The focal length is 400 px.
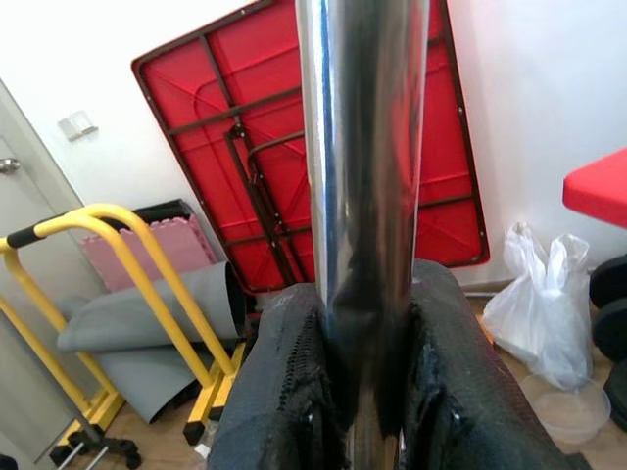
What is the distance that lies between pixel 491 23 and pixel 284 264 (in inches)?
34.01

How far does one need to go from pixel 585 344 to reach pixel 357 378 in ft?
3.688

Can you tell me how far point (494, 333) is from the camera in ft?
3.555

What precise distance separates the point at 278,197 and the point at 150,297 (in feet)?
1.589

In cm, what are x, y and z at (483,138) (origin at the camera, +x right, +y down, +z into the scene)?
(45.2, -24.6, 106.0)

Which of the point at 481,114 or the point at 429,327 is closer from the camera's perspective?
the point at 429,327

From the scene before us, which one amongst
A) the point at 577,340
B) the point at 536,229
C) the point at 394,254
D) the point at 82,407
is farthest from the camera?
the point at 82,407

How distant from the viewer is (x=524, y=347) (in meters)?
1.016

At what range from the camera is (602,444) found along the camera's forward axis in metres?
0.850

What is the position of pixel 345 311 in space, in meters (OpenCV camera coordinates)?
(0.005, 0.014, 0.068)

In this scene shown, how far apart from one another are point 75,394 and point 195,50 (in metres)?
1.236

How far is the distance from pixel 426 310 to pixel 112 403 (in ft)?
5.518

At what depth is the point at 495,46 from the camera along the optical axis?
954 millimetres

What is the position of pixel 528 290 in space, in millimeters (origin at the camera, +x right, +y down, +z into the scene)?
(554, 153, 1026)

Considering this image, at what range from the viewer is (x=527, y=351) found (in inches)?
39.71

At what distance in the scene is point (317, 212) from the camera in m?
0.066

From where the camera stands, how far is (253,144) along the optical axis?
1173 millimetres

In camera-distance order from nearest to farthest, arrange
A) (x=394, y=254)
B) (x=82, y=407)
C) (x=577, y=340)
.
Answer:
(x=394, y=254)
(x=577, y=340)
(x=82, y=407)

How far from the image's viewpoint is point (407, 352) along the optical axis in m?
0.073

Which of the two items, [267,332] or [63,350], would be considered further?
[63,350]

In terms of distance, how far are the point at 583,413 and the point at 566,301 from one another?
249mm

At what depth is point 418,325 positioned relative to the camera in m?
0.072

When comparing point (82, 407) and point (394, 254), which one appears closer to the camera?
point (394, 254)
